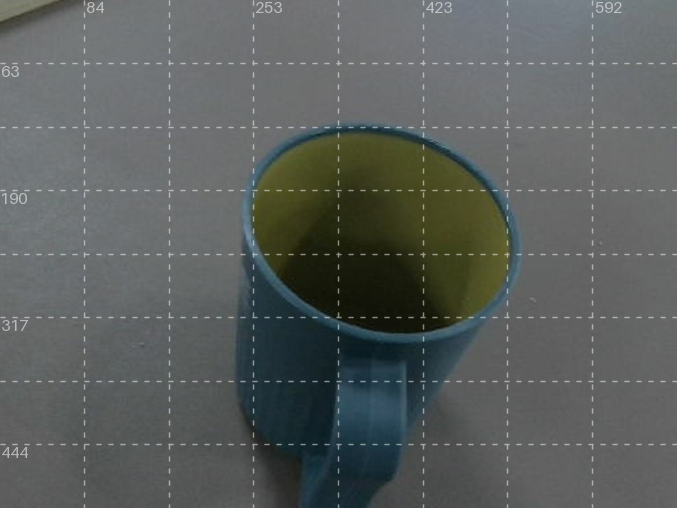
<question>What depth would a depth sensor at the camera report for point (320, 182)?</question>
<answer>21.4 centimeters</answer>
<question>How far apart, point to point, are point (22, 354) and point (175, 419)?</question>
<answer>6.3 centimeters</answer>
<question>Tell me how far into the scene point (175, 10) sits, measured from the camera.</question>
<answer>39.7 centimeters</answer>
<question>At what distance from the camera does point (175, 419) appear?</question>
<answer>23.1 centimeters</answer>
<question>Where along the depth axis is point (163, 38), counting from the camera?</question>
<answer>37.5 centimeters</answer>
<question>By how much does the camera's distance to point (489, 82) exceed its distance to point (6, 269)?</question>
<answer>14.5 centimeters</answer>
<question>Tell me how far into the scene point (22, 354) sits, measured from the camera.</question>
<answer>23.8 centimeters</answer>
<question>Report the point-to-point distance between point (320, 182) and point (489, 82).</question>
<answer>23.3 centimeters</answer>
